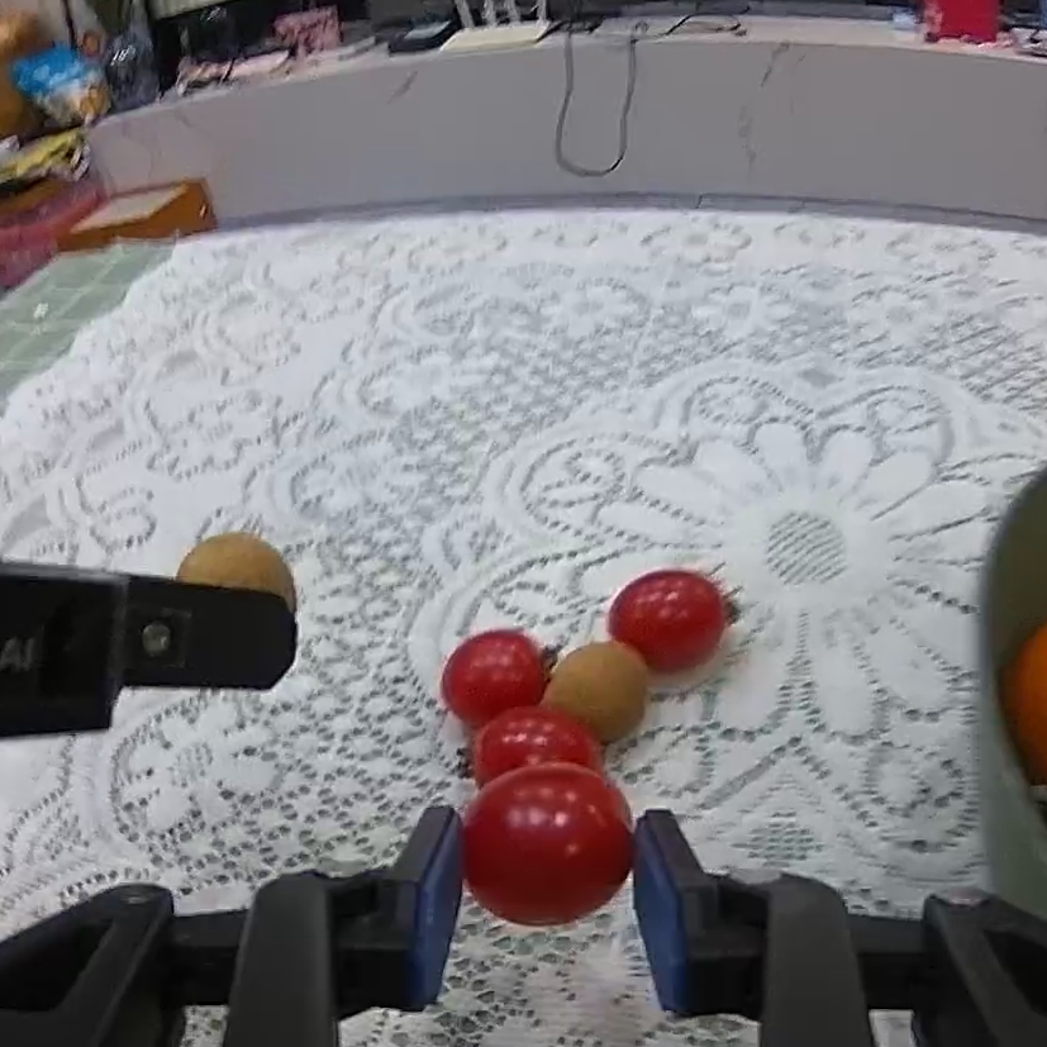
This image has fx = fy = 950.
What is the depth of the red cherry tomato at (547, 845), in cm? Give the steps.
Actual size ~ 2.5 cm
Endpoints: (541, 764), (553, 925)
Size in the image = sqrt((553 - 541)**2 + (925 - 764)**2) = 161 px
Depth = focal length * actual size / size in the image = 950 * 2.5 / 161 = 14.8 cm
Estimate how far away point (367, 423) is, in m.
0.401
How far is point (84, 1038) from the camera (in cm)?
6.0
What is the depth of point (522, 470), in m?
0.361
